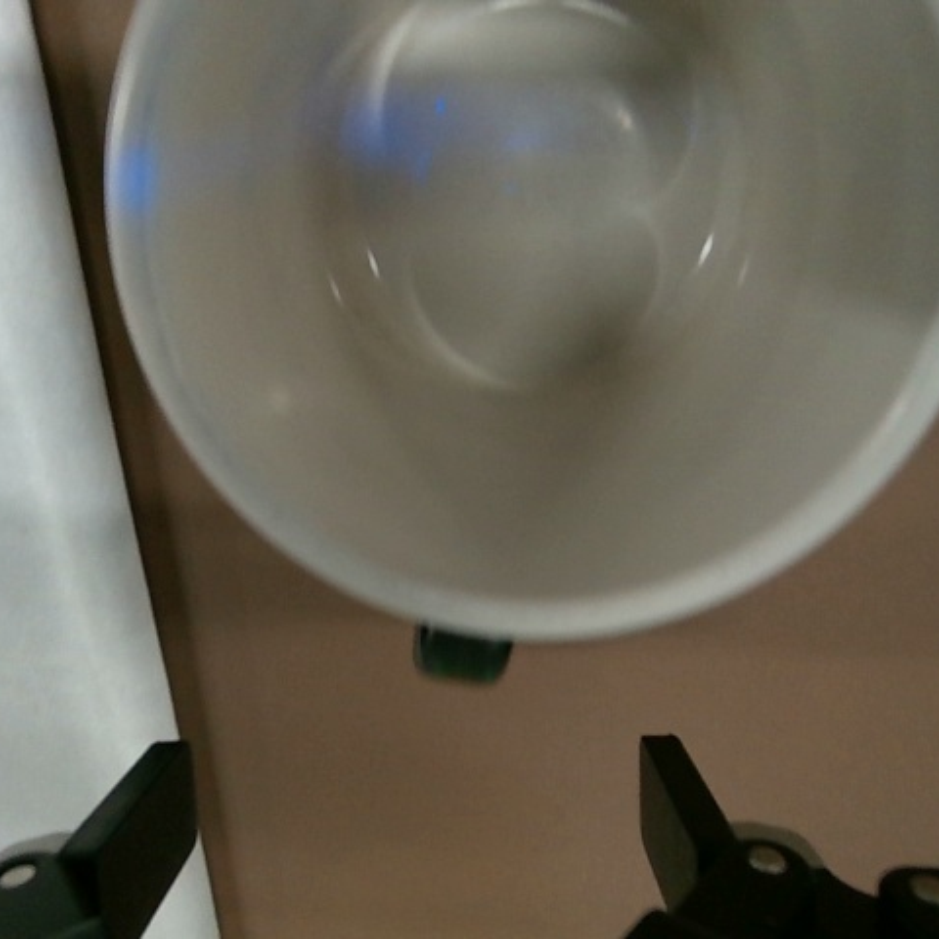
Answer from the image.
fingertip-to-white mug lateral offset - Right: 0.029 meters.
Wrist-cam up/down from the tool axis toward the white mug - Up.
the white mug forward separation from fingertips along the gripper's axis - 0.017 meters.
